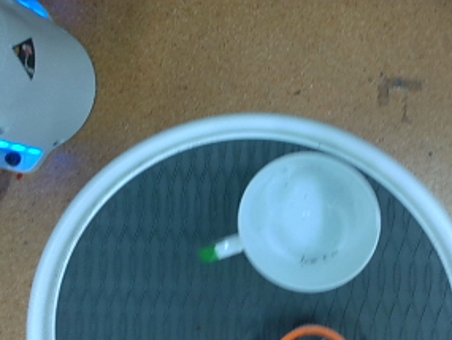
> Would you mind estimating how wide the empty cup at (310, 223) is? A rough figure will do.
about 7 centimetres
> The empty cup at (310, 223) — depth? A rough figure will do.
about 32 centimetres
